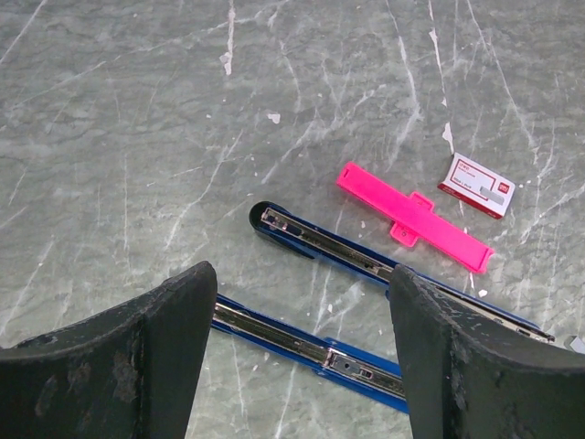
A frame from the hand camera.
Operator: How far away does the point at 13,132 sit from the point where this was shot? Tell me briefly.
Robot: I'd say 0.371 m.
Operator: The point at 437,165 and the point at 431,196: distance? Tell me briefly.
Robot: approx 0.033 m
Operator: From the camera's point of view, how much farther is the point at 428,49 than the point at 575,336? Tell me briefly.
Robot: Approximately 0.077 m.
